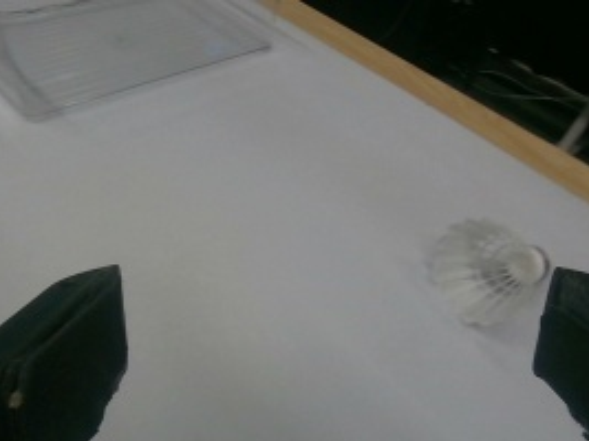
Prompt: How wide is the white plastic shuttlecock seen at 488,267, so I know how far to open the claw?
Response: 6.6 centimeters

